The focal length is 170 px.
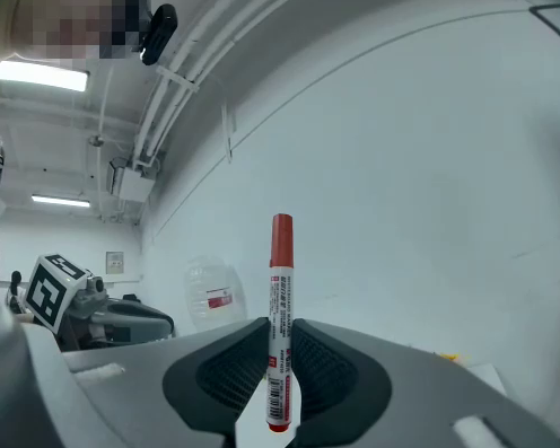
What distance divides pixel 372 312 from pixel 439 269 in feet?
0.898

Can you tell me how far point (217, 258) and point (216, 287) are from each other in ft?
0.581

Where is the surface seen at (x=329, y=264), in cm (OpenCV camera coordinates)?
(19.7, 16.2, 65.4)

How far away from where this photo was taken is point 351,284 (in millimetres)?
583

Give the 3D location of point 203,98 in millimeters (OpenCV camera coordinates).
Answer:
(-949, -1573, 1796)

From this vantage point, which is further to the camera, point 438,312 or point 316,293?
point 316,293

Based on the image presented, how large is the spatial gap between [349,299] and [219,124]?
1.678m

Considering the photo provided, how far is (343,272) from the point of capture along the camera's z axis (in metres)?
0.610

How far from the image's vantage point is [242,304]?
952 millimetres

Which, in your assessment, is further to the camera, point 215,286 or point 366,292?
point 215,286

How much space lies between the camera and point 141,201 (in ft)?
8.708

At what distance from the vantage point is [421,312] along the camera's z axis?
0.408 m

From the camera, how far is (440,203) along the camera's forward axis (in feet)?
1.364

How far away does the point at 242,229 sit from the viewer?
101.8 centimetres

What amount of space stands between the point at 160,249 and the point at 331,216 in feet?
8.528

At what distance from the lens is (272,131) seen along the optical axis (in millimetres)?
946

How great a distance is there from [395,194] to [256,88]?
4.139 feet

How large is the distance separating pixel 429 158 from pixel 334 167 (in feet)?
1.180

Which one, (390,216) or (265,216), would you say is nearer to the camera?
(390,216)

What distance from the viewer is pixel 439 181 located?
1.380 feet

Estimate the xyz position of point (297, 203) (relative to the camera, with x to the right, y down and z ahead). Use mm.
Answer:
(81, -95, 786)

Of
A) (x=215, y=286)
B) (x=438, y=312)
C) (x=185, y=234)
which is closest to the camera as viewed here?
(x=438, y=312)

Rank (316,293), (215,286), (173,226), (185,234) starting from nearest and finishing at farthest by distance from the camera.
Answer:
(316,293) < (215,286) < (185,234) < (173,226)
